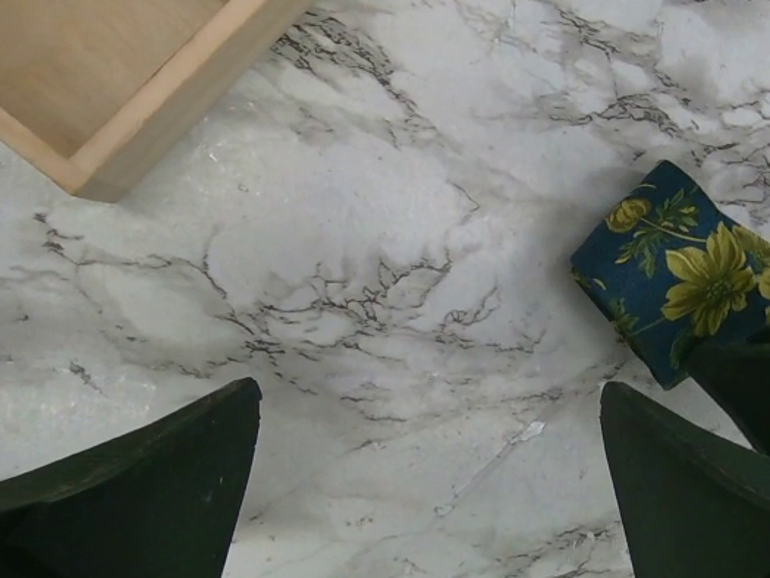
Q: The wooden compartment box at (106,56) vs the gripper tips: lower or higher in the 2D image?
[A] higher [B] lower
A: A
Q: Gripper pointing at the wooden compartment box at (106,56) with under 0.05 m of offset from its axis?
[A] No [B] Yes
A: A
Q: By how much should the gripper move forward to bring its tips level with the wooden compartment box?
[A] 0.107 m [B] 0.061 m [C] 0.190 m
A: A
